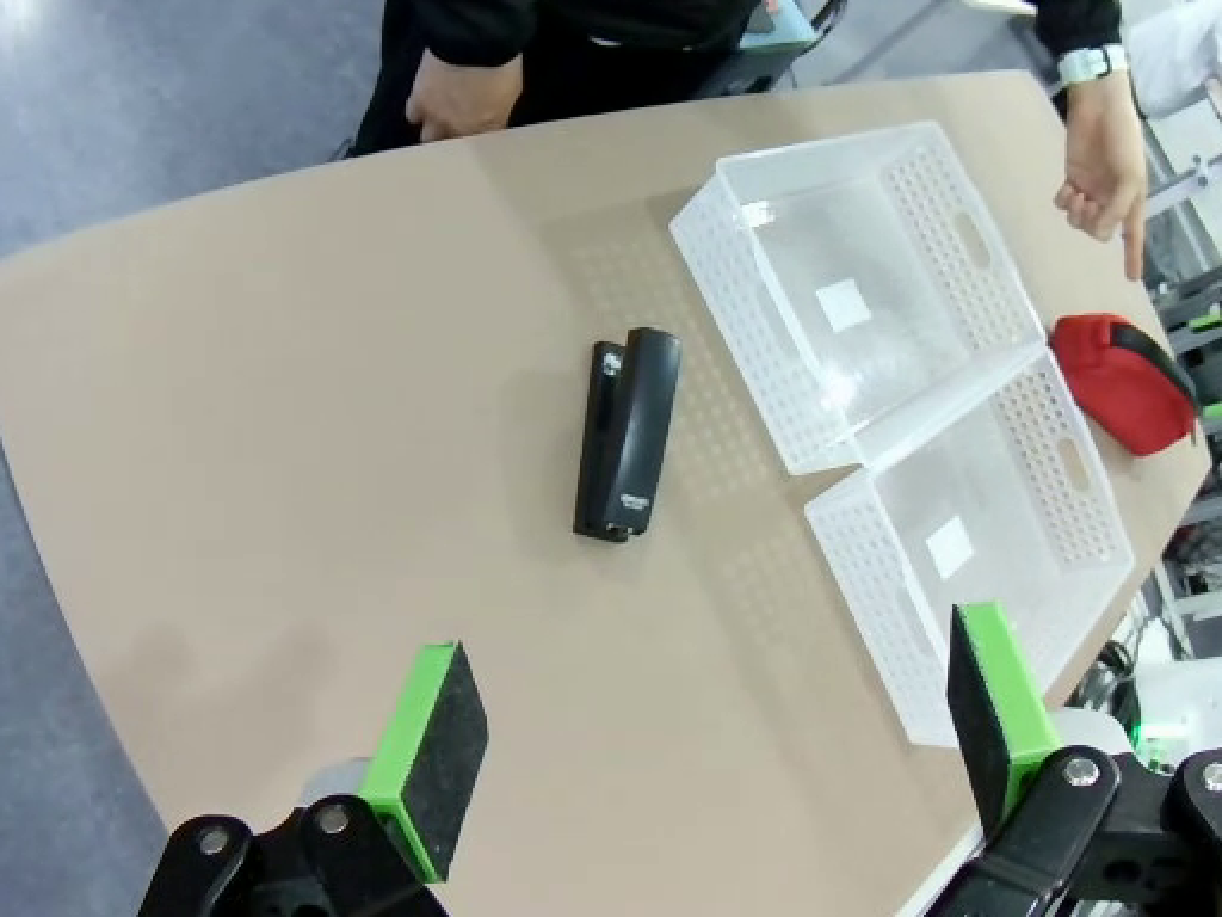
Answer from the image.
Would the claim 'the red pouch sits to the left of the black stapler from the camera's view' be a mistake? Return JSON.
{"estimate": "yes"}
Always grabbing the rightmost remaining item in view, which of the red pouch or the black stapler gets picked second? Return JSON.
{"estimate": "the black stapler"}
